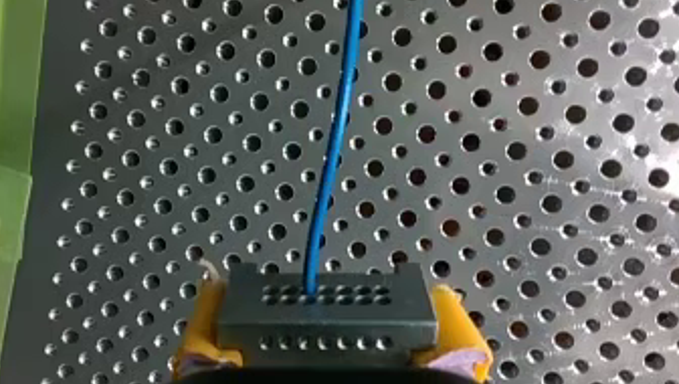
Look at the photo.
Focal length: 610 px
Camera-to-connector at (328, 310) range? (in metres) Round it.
0.12 m
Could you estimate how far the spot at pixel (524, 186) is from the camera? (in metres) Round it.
0.28 m
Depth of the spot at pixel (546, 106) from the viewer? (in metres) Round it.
0.27 m
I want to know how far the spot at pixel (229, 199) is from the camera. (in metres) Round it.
0.30 m
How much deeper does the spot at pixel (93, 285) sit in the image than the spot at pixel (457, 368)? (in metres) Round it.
0.20 m
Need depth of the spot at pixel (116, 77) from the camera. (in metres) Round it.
0.30 m
